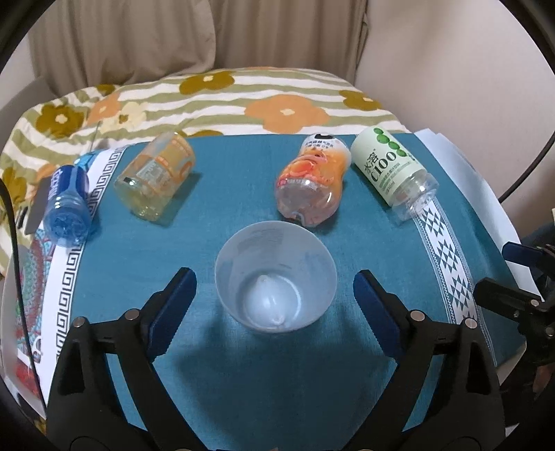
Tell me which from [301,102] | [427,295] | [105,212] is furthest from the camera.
[301,102]

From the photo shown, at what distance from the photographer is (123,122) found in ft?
2.15

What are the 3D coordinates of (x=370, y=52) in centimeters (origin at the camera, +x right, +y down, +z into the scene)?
(56.0, -94.4, 90.3)

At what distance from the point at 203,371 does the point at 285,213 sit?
15.4 cm

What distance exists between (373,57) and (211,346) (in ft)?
4.60

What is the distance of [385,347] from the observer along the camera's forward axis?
6.6 centimetres

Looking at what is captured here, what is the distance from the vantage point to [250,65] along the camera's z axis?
108.4 centimetres

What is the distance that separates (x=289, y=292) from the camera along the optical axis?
160 millimetres

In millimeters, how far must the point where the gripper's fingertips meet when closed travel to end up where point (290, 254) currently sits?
16

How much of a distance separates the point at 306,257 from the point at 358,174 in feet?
0.56

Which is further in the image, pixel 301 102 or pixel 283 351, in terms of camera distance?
pixel 301 102

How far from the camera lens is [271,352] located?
0.447 ft

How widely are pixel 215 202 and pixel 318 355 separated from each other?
0.17 meters

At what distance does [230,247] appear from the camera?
4.45 inches

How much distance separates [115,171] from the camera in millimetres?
235

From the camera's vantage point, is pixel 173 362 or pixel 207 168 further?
pixel 207 168

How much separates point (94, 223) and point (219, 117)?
56.7 cm

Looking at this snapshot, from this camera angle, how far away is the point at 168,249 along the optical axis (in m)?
0.18

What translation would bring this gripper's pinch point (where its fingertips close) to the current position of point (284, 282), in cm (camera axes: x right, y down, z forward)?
(0.7, 2.1, 3.3)

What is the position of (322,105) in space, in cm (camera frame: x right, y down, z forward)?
(17.8, -41.0, 74.0)

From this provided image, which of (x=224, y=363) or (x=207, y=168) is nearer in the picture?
(x=224, y=363)

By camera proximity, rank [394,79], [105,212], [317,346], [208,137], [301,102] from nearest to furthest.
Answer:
[317,346]
[105,212]
[208,137]
[301,102]
[394,79]

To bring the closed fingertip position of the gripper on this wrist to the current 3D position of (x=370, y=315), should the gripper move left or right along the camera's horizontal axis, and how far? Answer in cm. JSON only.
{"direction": "right", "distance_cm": 4.5}

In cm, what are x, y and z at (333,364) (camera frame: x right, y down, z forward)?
(4.5, 11.8, 13.1)

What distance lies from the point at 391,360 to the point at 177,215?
9.65 inches

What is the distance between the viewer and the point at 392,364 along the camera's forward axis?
0.418 ft

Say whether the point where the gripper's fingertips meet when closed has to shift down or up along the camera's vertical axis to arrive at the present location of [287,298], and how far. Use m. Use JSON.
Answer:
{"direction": "down", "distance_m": 0.032}
